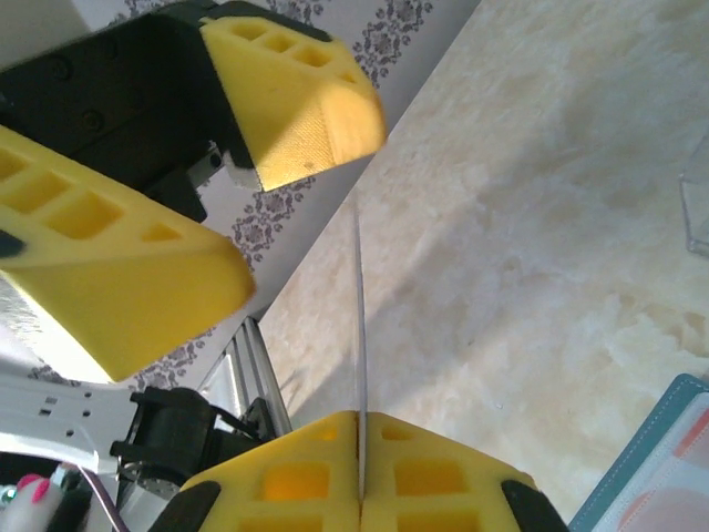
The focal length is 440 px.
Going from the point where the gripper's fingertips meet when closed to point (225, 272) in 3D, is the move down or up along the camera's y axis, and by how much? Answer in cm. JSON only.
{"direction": "up", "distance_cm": 3.5}

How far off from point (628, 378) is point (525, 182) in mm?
193

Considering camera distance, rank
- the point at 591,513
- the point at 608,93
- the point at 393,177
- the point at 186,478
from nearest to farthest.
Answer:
the point at 591,513
the point at 608,93
the point at 186,478
the point at 393,177

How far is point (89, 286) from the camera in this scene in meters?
0.07

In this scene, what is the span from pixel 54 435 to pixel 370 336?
0.28 meters

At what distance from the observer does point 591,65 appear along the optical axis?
0.38 meters

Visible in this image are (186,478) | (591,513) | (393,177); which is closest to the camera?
(591,513)

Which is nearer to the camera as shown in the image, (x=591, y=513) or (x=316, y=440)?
(x=316, y=440)

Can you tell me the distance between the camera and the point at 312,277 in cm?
61.4

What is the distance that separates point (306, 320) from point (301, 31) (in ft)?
1.49

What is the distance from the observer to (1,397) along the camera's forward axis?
0.35m

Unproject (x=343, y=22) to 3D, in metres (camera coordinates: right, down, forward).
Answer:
(-0.016, -0.368, 0.643)

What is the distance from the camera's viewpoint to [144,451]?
14.38 inches

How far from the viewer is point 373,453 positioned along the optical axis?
72 mm

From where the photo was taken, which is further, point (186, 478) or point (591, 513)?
point (186, 478)

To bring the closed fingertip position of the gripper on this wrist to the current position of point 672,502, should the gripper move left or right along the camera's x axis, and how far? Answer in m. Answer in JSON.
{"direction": "right", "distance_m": 0.136}

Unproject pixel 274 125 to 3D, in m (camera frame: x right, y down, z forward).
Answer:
(-0.026, -0.046, 0.139)

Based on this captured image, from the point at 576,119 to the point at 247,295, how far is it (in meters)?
0.37

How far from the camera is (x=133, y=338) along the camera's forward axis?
8.3cm

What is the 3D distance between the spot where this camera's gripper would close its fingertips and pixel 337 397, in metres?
0.35

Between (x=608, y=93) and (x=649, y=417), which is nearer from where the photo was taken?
(x=649, y=417)

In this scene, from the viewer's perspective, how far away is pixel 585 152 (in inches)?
13.26

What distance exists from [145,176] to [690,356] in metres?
0.26

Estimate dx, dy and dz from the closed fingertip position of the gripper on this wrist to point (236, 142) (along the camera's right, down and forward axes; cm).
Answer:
(-4.2, -8.1, 6.0)

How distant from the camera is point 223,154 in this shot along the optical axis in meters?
0.16

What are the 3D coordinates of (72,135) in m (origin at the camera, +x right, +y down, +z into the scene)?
(-0.080, -0.038, 0.123)

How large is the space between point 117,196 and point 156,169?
7.2cm
